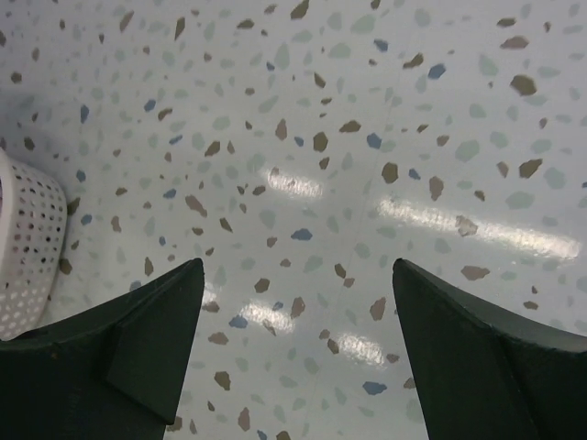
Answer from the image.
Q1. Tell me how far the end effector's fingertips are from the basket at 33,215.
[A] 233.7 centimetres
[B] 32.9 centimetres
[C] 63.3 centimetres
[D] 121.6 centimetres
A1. B

